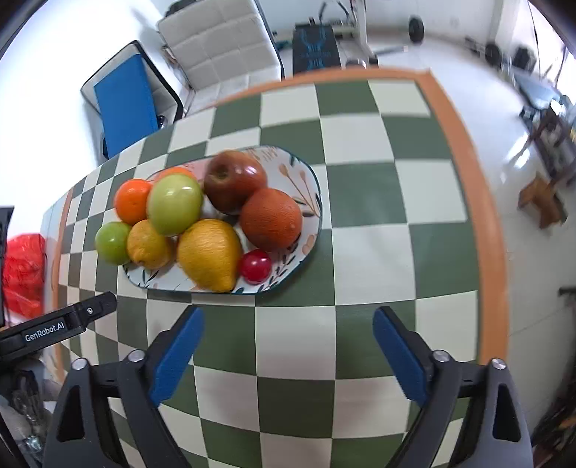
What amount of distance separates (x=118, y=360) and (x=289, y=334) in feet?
0.975

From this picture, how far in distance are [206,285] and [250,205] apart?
83 millimetres

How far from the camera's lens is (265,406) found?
195 mm

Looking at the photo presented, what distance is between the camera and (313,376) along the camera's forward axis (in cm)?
19.6

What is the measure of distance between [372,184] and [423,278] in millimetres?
114

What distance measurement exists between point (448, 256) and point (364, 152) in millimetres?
149

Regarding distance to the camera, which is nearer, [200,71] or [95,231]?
[95,231]

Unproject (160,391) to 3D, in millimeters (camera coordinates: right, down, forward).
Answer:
(-48, 58, 60)

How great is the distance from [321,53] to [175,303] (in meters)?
1.543

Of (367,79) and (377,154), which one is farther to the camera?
(367,79)

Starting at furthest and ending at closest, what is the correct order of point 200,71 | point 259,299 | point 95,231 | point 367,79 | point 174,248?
point 200,71 → point 95,231 → point 367,79 → point 174,248 → point 259,299

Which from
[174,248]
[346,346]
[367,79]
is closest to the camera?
[346,346]

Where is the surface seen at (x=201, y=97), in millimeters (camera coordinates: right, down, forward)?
(-378, -606, 828)

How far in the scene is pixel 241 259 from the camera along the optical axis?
20.5 centimetres

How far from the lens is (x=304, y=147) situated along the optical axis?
0.871 feet

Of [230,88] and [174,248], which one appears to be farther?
[230,88]

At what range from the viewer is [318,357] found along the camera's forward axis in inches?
7.87

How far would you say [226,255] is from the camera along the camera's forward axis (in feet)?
0.622

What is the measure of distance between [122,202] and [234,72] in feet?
2.824

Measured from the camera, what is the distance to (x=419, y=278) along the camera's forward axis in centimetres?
19.8

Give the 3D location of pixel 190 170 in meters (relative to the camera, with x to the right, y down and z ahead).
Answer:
(-0.126, -0.084, 0.269)

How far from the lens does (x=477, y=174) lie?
20.5cm

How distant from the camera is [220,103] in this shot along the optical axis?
0.328 m
